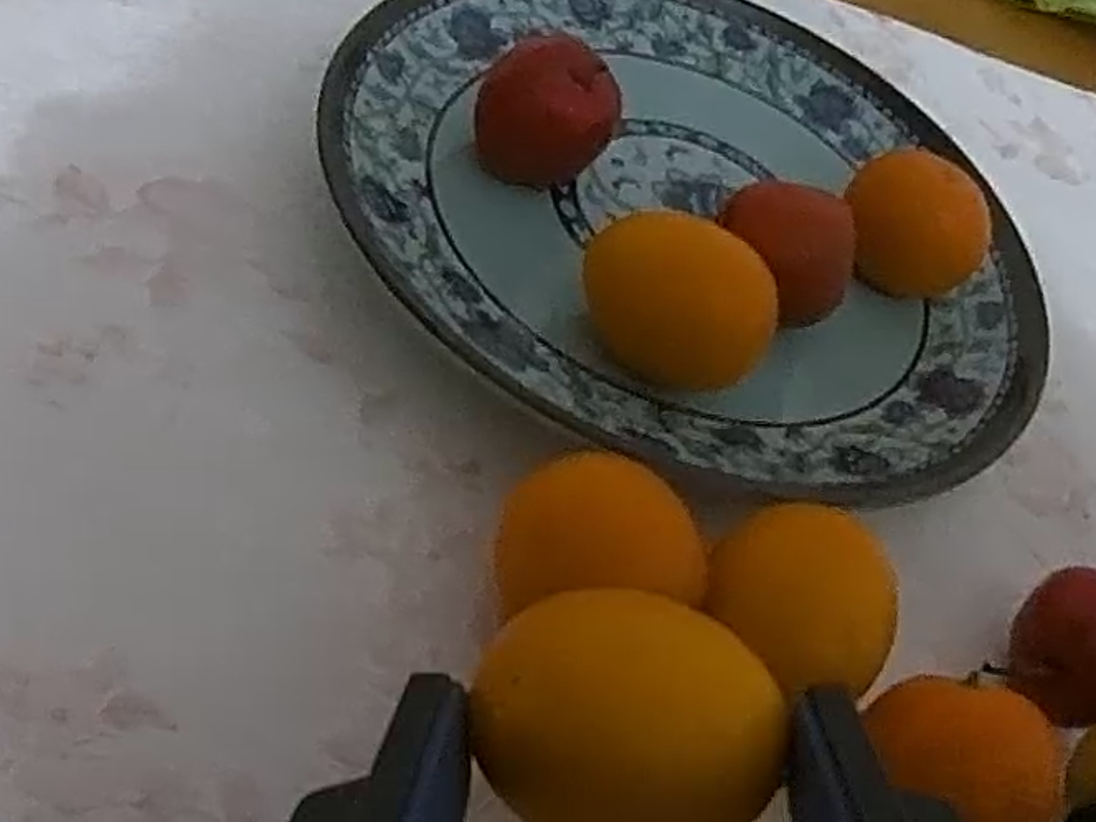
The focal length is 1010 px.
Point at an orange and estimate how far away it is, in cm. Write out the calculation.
Position in the image: (684, 306)
Opposite edges: (586, 247), (764, 351)
Size in the image = √((764 - 586)² + (351 - 247)²) = 206 px
Actual size ≈ 3.8 cm
Distance from the camera = focal length · actual size / size in the image = 1010 · 3.8 / 206 = 18.6 cm
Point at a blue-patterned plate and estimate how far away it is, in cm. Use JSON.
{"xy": [887, 401], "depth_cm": 21.3}
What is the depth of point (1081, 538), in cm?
21.8
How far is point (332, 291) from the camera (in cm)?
18.8
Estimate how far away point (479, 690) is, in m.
0.12
